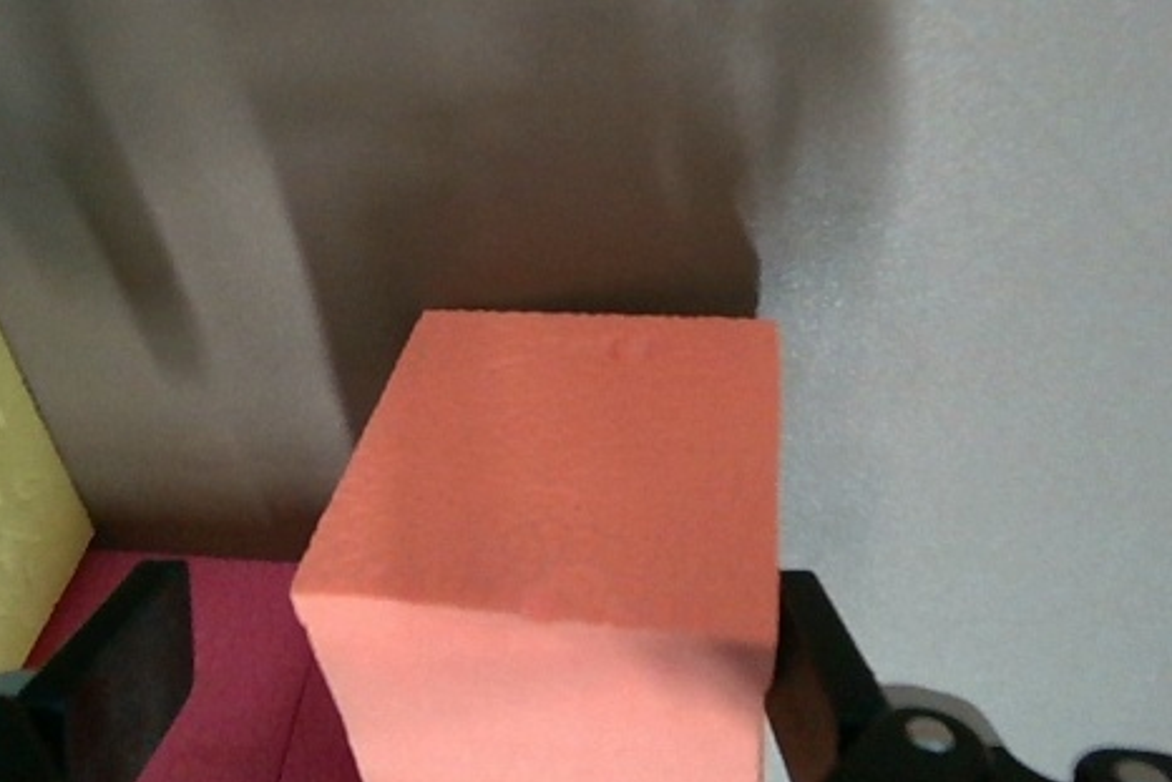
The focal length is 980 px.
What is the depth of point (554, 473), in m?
0.133
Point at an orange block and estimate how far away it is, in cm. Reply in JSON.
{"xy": [536, 589], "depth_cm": 11.8}
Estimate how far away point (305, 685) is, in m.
0.182
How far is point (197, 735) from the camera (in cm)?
17.5
